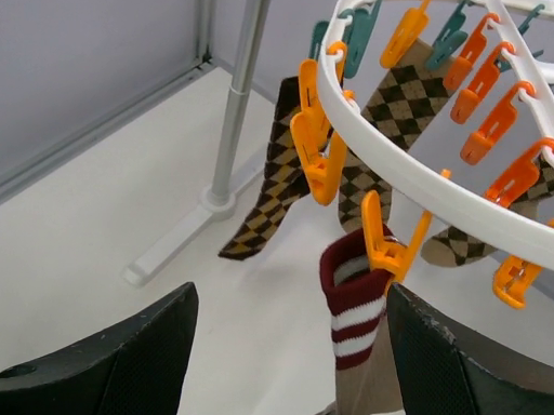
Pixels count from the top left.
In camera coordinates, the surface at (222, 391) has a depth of 21 in.
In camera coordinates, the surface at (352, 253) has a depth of 9 in.
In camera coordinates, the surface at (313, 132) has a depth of 10 in.
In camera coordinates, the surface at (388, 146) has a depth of 7 in.
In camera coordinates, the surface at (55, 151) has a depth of 28 in.
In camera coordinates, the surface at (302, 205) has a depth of 29 in.
